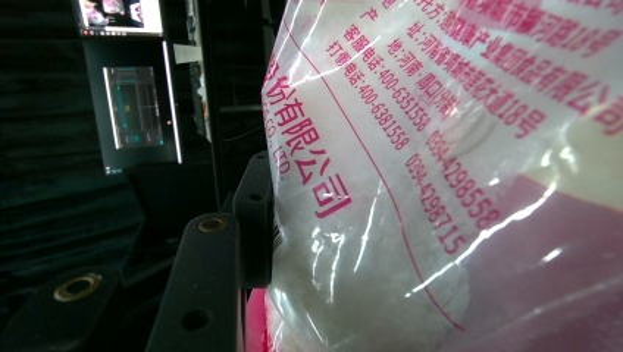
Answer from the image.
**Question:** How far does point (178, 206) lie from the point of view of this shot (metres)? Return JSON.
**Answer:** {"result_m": 1.878}

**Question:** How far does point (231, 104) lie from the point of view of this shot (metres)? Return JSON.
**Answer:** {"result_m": 1.675}

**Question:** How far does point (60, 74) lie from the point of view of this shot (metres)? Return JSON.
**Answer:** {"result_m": 1.801}

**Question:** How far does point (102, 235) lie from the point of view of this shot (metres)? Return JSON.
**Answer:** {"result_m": 2.084}

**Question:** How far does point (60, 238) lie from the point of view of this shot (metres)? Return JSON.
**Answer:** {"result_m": 2.009}

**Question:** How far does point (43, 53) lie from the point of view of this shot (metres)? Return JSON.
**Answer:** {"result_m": 1.755}

